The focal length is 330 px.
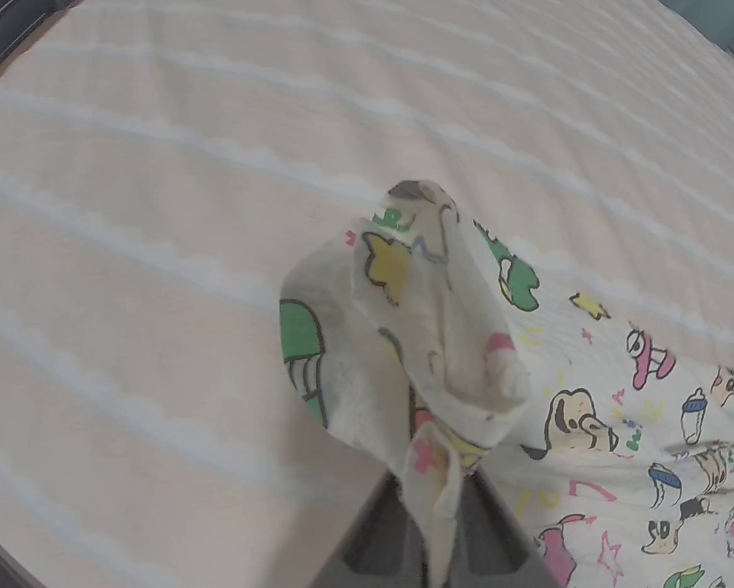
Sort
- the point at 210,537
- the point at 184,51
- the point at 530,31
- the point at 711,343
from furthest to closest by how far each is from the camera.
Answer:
the point at 530,31
the point at 184,51
the point at 711,343
the point at 210,537

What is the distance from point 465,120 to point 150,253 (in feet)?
0.730

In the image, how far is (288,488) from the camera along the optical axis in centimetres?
13.9

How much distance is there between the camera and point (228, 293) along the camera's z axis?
0.165 m

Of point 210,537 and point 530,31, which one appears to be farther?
point 530,31

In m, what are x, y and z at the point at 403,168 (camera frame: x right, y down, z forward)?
(0.021, -0.078, 0.196)

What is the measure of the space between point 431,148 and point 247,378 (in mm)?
175

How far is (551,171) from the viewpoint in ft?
0.680

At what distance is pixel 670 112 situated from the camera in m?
0.269

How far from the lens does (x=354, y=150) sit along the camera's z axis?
0.197m

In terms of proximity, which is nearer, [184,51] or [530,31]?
[184,51]

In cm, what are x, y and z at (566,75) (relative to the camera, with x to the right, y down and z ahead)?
(19.7, -22.8, 25.5)

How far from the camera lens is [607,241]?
0.632 feet

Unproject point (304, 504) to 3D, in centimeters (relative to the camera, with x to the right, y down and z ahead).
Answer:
(-3.2, 9.6, 13.7)

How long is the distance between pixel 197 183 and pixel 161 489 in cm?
16.3

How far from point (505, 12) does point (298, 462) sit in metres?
0.474

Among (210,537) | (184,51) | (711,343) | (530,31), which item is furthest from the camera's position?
(530,31)

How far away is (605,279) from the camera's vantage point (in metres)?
0.183

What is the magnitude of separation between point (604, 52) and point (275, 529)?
1.875 ft

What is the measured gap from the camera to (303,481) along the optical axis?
14.1 centimetres

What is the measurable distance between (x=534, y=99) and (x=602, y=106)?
9.4 cm

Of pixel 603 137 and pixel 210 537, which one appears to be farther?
pixel 603 137

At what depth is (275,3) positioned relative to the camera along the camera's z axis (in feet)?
0.824
